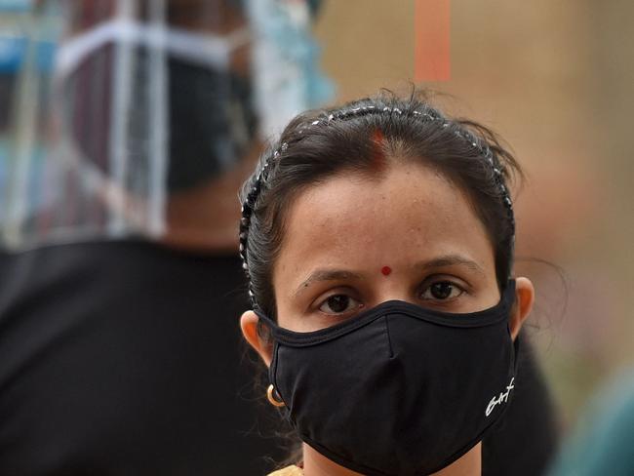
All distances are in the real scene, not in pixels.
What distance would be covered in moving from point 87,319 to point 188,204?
2.59ft

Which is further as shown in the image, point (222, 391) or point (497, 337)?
point (222, 391)

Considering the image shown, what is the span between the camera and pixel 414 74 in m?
5.67

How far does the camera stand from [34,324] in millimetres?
6672

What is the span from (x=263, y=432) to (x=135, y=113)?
50.2 inches

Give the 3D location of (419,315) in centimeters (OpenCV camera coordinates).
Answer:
(20, 15, 421)

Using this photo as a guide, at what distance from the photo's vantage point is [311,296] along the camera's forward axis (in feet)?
14.4

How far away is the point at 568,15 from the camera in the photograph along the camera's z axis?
44.7ft

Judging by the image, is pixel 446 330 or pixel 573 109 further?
pixel 573 109

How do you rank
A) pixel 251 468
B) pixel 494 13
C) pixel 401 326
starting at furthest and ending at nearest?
pixel 494 13, pixel 251 468, pixel 401 326

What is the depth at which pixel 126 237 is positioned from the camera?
6961mm

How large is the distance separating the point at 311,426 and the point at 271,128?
3.27 meters

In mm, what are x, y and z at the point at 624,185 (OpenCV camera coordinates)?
(1940, -329, 13711)

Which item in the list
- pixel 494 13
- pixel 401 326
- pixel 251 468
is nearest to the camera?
pixel 401 326

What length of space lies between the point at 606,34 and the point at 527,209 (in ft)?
12.8

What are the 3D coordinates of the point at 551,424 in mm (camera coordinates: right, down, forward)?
(739, 588, 6848)

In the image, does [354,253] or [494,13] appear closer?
[354,253]

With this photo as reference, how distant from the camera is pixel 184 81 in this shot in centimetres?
745

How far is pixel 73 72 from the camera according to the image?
7.25 m

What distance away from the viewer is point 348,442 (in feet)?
13.8

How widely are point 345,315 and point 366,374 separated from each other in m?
0.19

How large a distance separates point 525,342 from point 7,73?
2.01m

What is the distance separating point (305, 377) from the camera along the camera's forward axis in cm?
436
